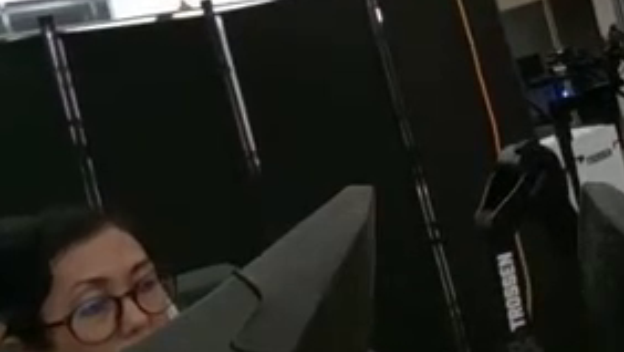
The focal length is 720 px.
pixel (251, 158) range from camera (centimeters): 243.4
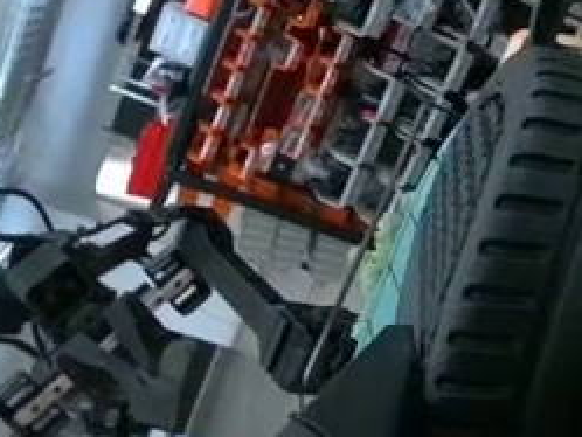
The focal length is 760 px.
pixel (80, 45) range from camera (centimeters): 513.0
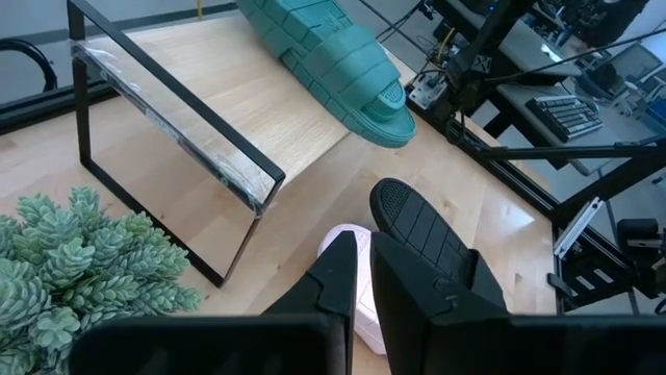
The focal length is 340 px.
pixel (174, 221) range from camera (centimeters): 36.7
